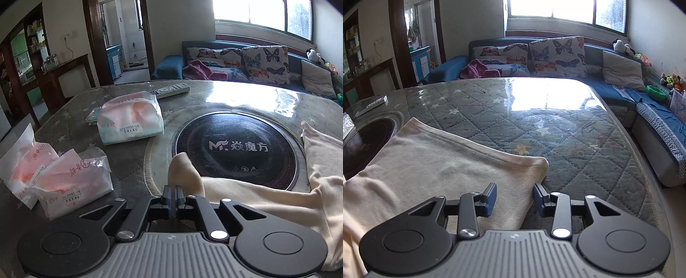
Prompt: dist the quilted table at (x=557, y=139) to the cream garment at (x=439, y=169)? Reply in plain English.
Response: Looks like 18.5 centimeters.

Prompt: Give me the range from the camera to point (x=411, y=197). Reply in plain English.
Response: Its depth is about 16.8 centimeters.

Prompt: How far does point (x=581, y=41) sit from point (x=628, y=157)? Reply in plain English.
Response: Roughly 169.9 centimeters in a straight line.

Prompt: Now find how far point (x=619, y=191) is from point (x=484, y=69). Reply in plain English.
Response: Somewhere around 148.3 centimeters.

Prompt: Is the quilted table at (x=557, y=139) at less than 60 centimeters from the camera? (Y/N)
Response: Y

